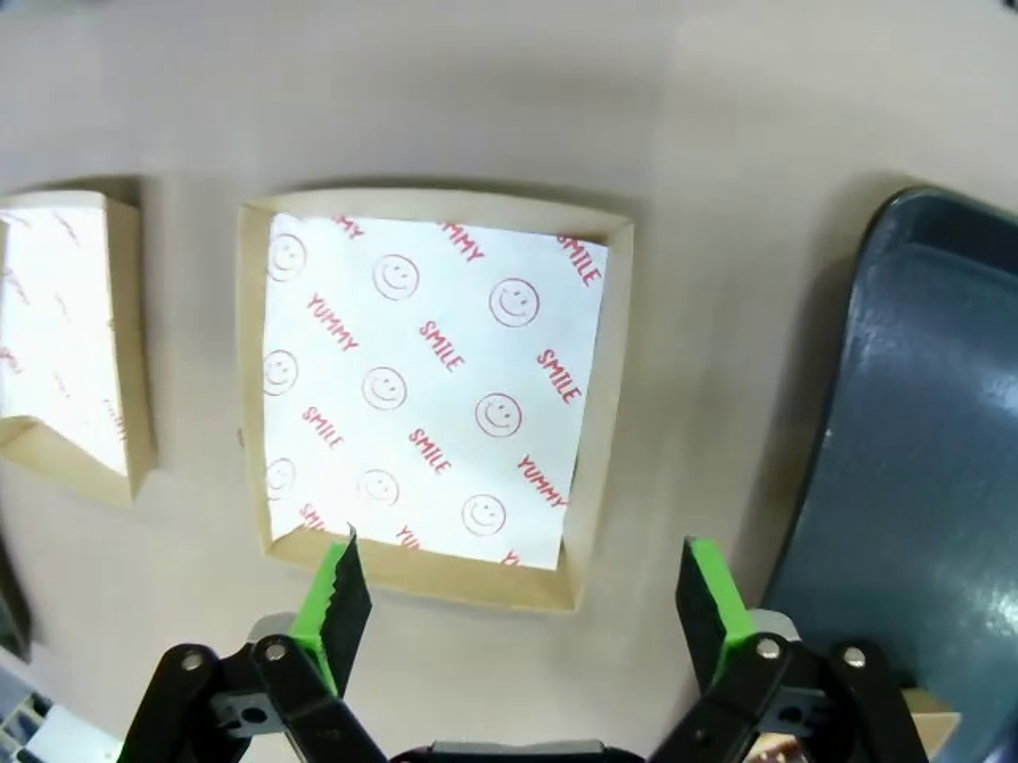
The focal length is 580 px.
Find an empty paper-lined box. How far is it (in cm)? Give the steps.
Position in the image: (430, 398)
Edges: (241, 366), (615, 415)
Size in the image = √((615 - 241)² + (415 - 366)²) = 377 px
True size ≈ 13.9 cm
Depth = focal length × true size / size in the image = 580 × 13.9 / 377 = 21.4 cm
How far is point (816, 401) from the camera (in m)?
0.199
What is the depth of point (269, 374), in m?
0.212
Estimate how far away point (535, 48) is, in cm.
17.4
